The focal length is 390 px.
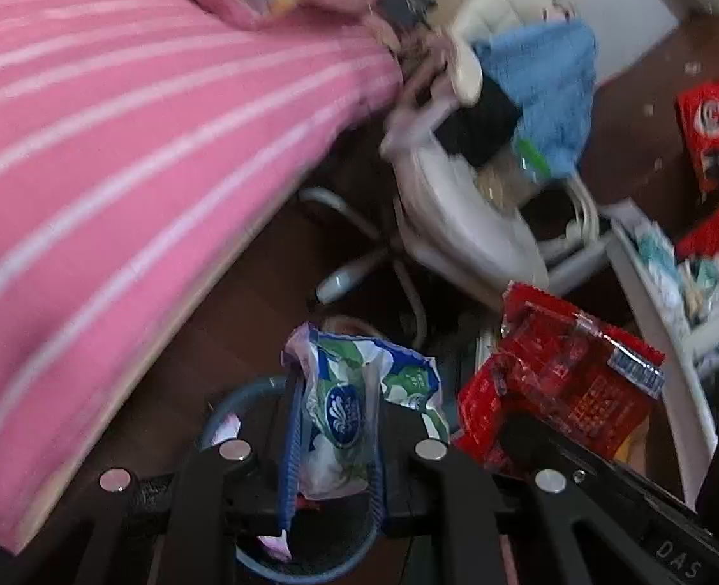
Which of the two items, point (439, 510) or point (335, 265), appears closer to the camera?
point (439, 510)

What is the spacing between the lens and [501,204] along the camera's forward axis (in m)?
0.95

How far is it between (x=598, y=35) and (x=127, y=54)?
6.017 ft

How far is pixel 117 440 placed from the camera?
1.799ft

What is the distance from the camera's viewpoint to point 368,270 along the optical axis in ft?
3.49

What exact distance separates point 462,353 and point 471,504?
107.0 centimetres

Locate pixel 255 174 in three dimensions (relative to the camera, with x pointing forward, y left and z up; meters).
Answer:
(0.451, 0.125, 0.144)

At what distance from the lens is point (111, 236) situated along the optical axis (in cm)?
25.1

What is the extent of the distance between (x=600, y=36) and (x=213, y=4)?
165.6 cm

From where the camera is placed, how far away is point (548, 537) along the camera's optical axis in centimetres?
5.5

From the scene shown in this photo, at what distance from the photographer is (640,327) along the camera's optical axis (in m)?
0.66

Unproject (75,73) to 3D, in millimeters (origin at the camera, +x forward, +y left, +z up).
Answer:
(247, 257, 200)

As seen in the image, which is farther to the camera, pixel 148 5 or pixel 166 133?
pixel 148 5

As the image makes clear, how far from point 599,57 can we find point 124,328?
1951 mm

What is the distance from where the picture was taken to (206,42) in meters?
0.42

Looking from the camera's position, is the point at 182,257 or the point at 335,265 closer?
the point at 182,257

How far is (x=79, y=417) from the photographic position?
22.5 centimetres
